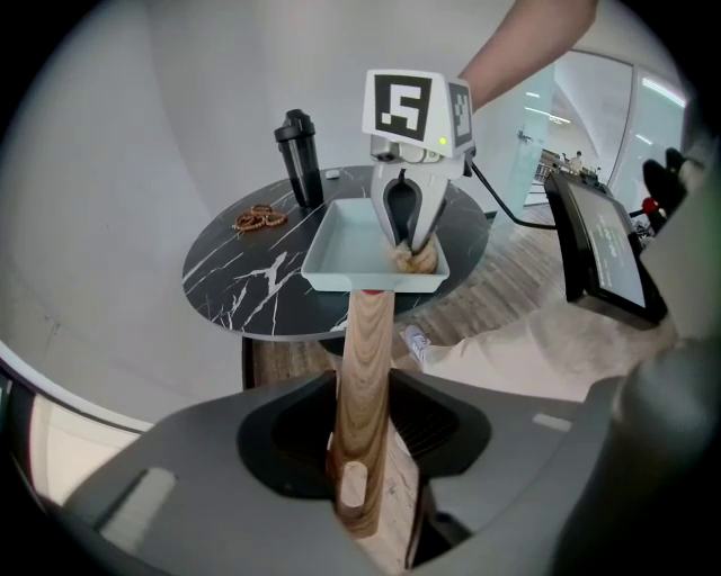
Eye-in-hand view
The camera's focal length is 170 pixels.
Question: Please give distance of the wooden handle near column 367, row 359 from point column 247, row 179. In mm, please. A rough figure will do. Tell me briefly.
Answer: Close to 1058 millimeters.

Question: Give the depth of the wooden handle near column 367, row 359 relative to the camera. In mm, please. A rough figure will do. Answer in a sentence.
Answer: I'd estimate 103 millimeters.

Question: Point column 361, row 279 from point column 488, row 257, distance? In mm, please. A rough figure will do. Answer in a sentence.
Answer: My estimate is 1325 millimeters.

